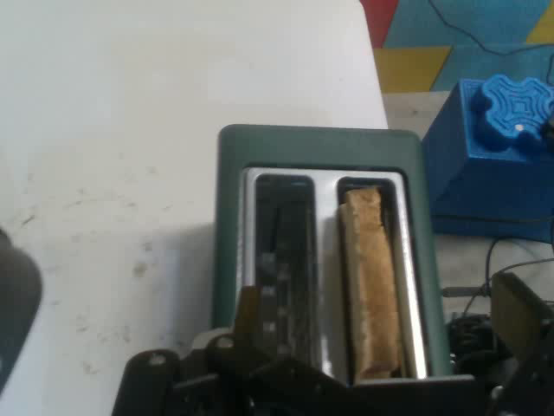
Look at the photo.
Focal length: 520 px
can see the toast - YES.
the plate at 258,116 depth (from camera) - Plate not visible.
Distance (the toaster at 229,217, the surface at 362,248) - 91 millimetres.
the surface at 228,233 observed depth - 295 millimetres.
